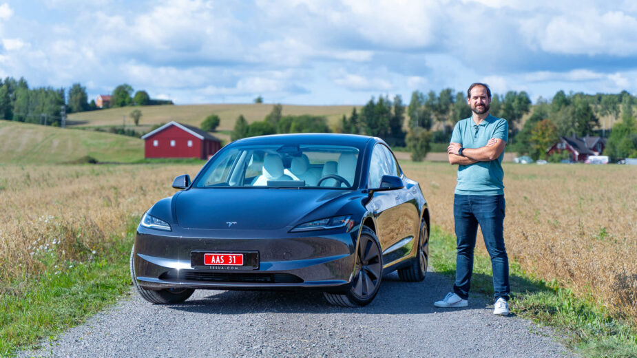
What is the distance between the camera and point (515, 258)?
9109 mm

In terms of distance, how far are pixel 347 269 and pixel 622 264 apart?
2910 millimetres

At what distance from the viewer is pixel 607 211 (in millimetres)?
14180

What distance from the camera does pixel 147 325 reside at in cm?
559

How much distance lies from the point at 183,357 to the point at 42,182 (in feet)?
94.9

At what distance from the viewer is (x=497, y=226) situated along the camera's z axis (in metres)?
6.27

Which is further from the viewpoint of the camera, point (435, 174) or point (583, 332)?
point (435, 174)

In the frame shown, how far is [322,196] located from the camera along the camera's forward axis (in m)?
6.32

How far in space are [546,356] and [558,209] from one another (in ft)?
34.8

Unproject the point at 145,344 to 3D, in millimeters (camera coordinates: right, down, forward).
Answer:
(-1232, 1180, 4996)

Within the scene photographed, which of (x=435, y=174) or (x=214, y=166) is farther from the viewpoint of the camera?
(x=435, y=174)

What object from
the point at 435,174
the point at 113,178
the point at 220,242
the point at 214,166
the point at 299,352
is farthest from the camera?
the point at 435,174

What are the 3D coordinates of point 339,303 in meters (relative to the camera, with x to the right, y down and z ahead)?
(0.18, 1.09, 6.13)

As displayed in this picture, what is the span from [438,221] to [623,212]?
3.54 meters

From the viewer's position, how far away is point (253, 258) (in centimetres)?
566

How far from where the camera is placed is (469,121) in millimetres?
6469

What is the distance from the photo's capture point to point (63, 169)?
51.2 m

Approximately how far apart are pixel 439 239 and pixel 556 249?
432cm

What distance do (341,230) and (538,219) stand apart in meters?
8.14

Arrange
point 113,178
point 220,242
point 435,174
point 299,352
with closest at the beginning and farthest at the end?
point 299,352
point 220,242
point 113,178
point 435,174

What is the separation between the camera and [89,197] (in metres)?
18.4

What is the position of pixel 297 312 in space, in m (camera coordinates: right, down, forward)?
(-0.18, 1.15, 6.07)

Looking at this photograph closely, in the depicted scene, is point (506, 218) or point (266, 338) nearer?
point (266, 338)
